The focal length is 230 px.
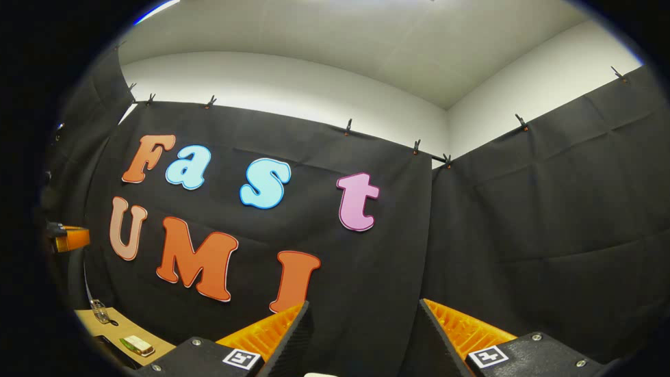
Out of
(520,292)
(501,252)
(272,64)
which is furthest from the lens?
(272,64)

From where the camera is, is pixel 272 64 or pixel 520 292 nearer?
pixel 520 292

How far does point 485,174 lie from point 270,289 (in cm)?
100.5

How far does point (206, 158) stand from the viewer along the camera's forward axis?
0.779 m

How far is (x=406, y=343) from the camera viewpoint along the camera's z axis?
0.654m

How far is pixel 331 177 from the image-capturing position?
865 millimetres

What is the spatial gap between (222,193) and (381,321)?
2.573 ft

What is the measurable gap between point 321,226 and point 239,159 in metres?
0.427

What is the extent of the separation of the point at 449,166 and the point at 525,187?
18.96 inches

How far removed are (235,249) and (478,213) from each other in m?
0.949

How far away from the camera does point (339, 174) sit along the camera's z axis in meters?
0.877

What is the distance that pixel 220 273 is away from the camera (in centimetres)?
64.9

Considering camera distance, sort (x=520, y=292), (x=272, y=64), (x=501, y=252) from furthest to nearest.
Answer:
(x=272, y=64)
(x=501, y=252)
(x=520, y=292)

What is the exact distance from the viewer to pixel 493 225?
2.312ft

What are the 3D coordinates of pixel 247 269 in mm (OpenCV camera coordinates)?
(-305, 295, 678)

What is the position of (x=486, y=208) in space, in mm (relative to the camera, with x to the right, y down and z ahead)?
(609, 68, 765)

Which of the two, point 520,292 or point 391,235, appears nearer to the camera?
point 520,292

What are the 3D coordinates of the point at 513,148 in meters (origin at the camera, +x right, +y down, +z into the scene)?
(0.730, -0.229, 0.720)

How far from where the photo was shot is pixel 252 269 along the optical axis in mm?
682

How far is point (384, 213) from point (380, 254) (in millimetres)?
187

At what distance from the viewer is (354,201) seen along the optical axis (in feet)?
2.768

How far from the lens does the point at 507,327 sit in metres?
0.437

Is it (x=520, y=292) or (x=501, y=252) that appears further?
(x=501, y=252)
